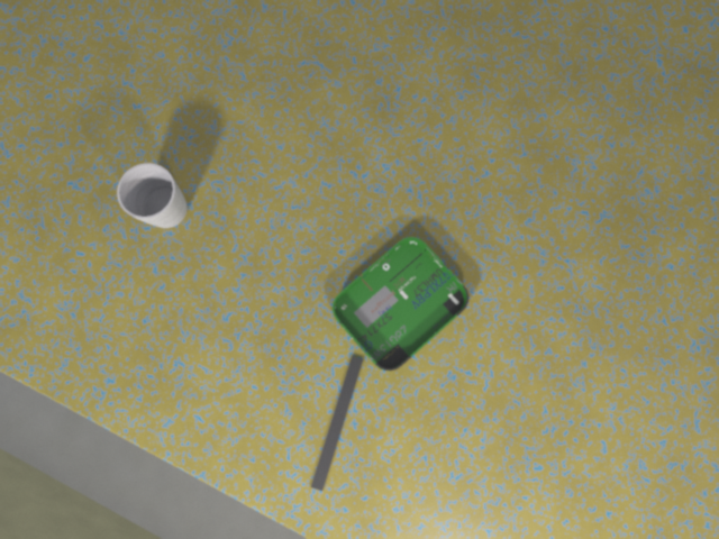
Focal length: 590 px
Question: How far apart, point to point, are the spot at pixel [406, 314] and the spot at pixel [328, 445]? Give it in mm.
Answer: 145mm

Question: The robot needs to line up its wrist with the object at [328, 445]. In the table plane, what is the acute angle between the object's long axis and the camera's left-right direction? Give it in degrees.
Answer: 73 deg

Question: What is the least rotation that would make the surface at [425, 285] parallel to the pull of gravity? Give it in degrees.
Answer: 90 deg

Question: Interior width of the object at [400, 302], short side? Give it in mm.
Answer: 88mm

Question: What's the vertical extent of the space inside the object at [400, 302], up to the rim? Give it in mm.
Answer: 18mm

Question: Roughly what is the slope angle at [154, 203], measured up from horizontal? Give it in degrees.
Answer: 0 deg

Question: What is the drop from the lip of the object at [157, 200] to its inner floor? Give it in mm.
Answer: 52mm

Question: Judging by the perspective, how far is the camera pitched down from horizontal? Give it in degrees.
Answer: 80 deg

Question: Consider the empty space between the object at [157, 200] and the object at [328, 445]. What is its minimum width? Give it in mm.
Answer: 219mm

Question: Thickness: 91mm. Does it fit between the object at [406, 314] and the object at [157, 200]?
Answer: yep

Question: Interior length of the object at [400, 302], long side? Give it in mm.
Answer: 111mm

